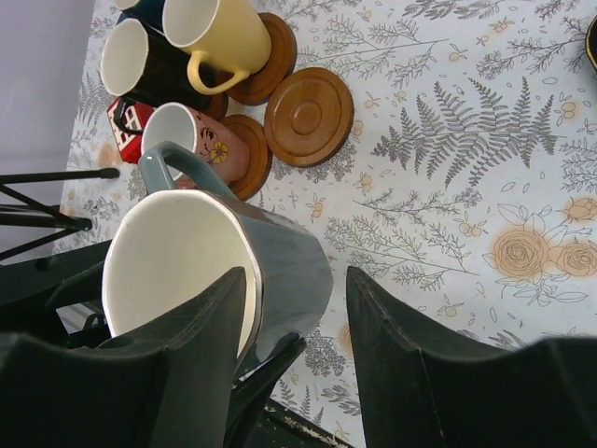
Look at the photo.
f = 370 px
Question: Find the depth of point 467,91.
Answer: About 33.2 centimeters

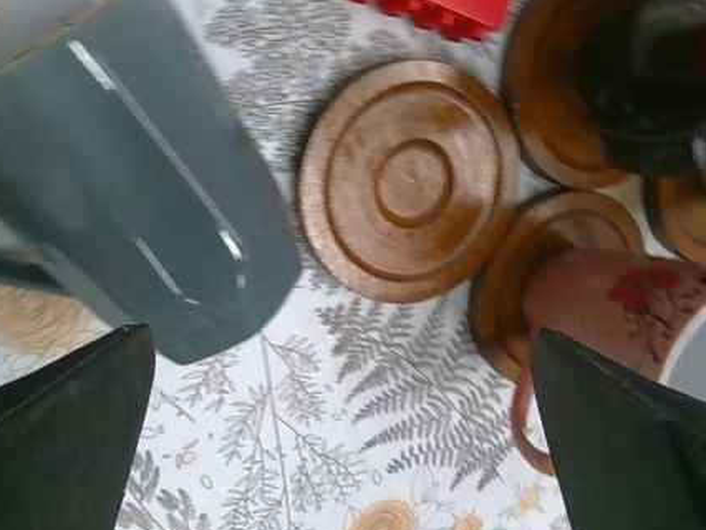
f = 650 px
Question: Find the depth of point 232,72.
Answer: About 25.8 centimeters

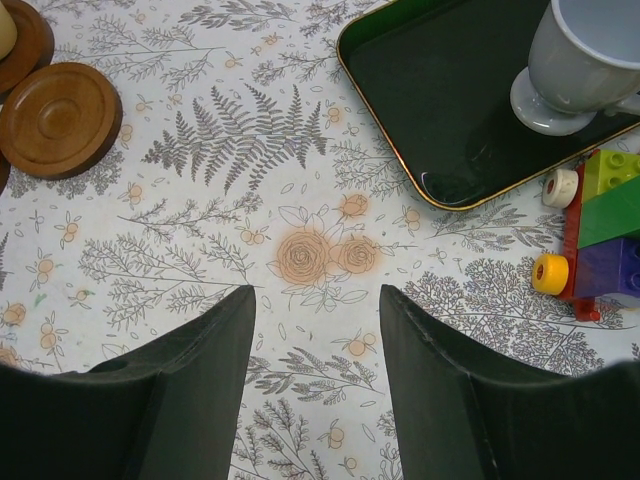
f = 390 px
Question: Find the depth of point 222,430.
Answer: About 10.0 centimeters

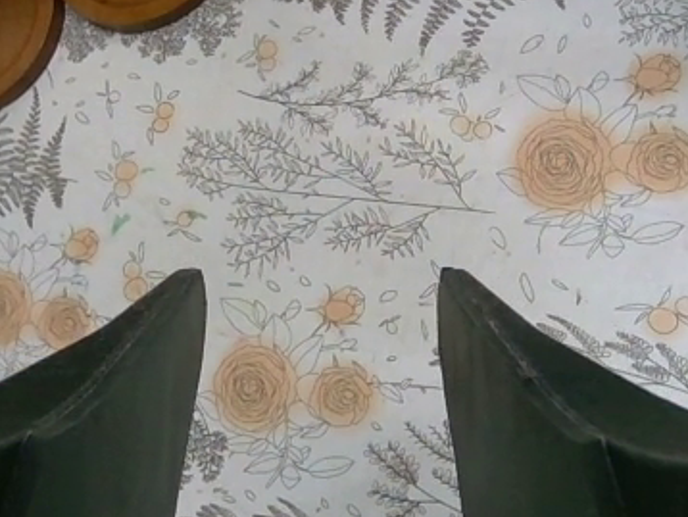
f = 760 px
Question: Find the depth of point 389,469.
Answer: About 33.3 centimeters

